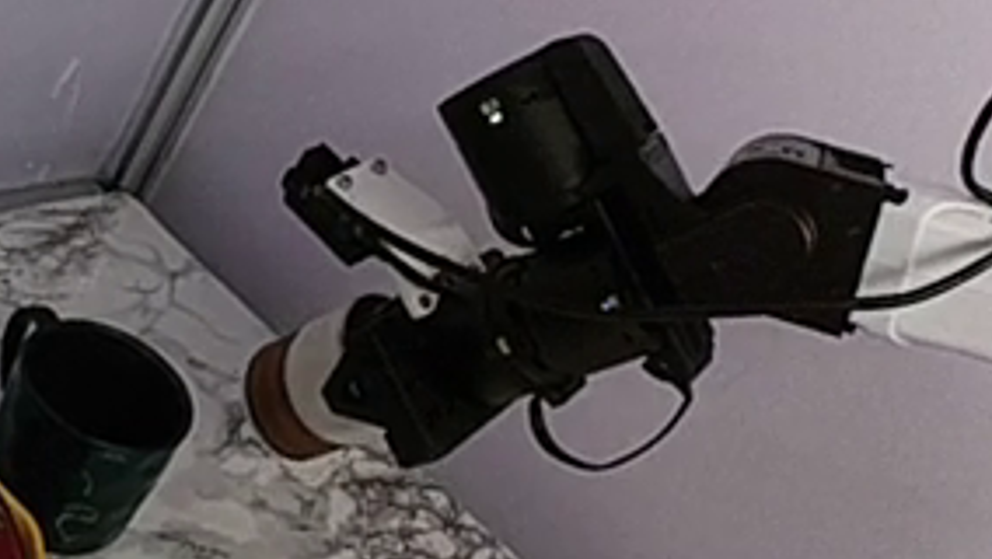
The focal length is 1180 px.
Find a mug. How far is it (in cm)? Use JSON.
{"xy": [78, 476], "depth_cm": 52.5}
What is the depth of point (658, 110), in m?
0.71
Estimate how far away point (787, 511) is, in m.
0.70
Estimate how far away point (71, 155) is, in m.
0.86
